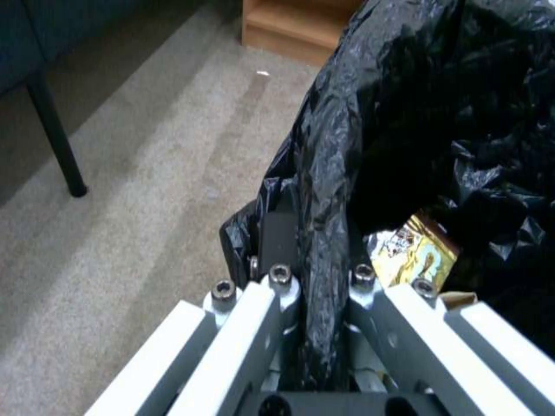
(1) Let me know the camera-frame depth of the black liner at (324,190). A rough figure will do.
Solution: The depth is 10 centimeters.
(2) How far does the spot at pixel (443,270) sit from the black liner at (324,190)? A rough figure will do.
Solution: About 18 centimeters apart.
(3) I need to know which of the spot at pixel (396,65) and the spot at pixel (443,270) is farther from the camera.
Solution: The more distant is the spot at pixel (443,270).
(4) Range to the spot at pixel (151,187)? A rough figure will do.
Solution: Roughly 55 centimeters from the viewpoint.
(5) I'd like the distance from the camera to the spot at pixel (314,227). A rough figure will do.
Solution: I'd estimate 10 centimeters.
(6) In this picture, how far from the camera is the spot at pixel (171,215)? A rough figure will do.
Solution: Depth: 52 centimeters.
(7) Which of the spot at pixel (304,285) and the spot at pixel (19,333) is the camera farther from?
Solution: The spot at pixel (19,333) is further.
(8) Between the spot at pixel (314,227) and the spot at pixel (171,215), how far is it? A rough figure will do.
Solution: Looks like 47 centimeters.
